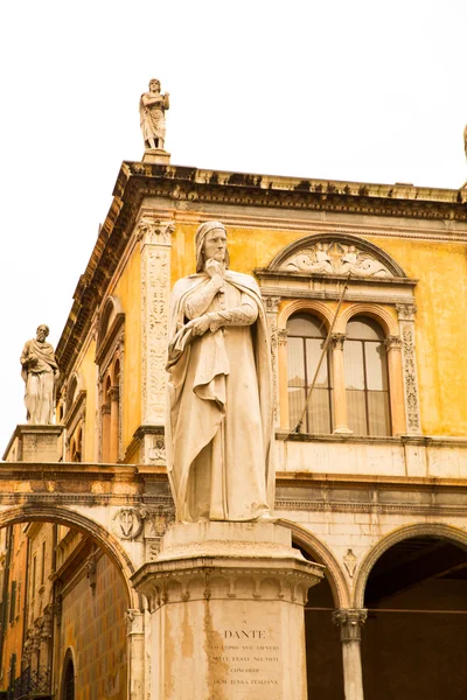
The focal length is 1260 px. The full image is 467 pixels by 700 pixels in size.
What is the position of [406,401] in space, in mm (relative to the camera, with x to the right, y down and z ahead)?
(3142, 942, 22859)

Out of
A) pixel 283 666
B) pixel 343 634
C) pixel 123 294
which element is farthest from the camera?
pixel 123 294

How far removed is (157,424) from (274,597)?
46.8ft

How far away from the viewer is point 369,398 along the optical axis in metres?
23.1

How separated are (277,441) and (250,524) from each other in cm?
1436

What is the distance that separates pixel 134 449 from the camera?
22391 millimetres

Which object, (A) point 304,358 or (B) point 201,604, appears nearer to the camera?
(B) point 201,604

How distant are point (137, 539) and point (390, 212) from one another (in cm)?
813

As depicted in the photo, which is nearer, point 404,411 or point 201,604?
point 201,604

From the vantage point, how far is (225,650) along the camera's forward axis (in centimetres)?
720

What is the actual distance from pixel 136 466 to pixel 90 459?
342 inches

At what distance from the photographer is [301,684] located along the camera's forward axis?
24.3ft

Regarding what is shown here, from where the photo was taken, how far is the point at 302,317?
23438 mm

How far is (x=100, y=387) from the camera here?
2741 cm

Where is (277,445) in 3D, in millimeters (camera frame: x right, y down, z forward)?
(750, 1630, 21609)

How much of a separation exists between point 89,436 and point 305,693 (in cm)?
2222

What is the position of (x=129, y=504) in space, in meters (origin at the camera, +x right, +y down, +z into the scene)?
(-1.73, 2.56, 20.91)

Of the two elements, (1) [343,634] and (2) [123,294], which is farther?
(2) [123,294]

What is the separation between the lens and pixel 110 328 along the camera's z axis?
84.5 feet

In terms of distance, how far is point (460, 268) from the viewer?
2423 cm

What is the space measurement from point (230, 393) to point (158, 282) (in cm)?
1492

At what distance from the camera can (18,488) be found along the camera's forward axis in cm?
2084

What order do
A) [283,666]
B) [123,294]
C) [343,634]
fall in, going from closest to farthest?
[283,666] < [343,634] < [123,294]
